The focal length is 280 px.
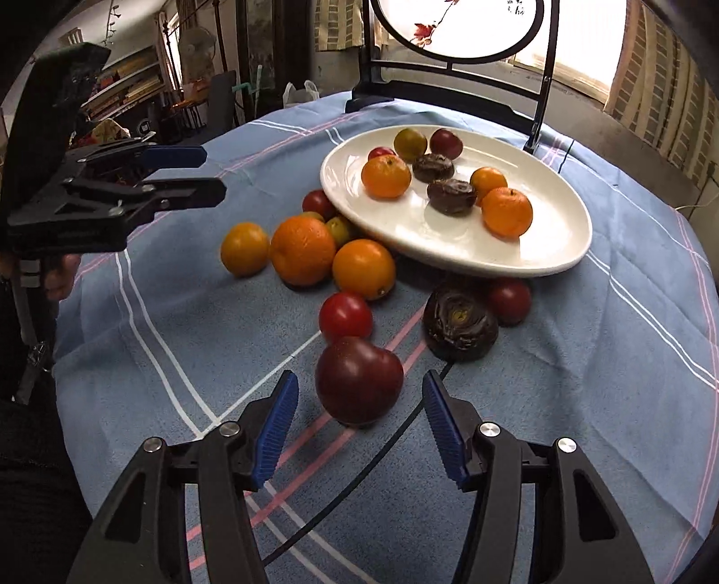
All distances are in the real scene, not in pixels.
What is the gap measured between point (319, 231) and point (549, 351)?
16.4 centimetres

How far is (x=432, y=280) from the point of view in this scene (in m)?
0.187

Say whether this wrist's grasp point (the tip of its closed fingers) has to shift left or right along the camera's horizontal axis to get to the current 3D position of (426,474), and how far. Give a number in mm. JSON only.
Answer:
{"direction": "right", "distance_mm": 30}

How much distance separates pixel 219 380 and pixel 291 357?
0.046 metres

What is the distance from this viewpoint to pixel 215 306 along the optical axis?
0.571ft

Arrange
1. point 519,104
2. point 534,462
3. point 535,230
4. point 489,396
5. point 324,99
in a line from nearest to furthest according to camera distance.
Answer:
point 534,462, point 489,396, point 535,230, point 324,99, point 519,104

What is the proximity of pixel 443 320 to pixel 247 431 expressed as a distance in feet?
0.362

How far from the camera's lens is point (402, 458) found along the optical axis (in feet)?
0.391

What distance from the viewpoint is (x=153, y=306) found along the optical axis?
176mm

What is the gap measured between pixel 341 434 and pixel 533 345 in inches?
4.97

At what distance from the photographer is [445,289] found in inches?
6.13

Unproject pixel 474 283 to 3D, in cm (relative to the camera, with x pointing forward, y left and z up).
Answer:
(16.1, -7.0, 1.4)

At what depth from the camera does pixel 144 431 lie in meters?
0.117

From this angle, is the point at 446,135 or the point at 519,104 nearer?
the point at 446,135

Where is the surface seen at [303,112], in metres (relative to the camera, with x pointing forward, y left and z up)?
(0.431, 0.112, 0.374)

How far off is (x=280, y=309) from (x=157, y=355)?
0.315ft

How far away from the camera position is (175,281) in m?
0.191

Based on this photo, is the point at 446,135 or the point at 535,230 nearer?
the point at 535,230

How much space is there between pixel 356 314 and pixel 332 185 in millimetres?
122

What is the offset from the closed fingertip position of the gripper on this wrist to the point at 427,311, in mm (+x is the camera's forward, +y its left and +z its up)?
(23, -36, 33)

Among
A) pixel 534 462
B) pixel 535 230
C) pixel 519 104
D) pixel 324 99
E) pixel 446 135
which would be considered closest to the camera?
pixel 534 462

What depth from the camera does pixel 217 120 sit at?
145.8cm

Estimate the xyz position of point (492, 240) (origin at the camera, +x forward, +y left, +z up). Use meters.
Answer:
(0.197, -0.103, 0.051)

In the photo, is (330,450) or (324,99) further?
(324,99)

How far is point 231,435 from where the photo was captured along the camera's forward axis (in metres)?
0.069

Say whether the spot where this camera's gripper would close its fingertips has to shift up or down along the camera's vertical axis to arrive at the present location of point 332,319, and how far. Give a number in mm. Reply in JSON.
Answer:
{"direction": "up", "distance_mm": 29}

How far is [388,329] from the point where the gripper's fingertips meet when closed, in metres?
0.044
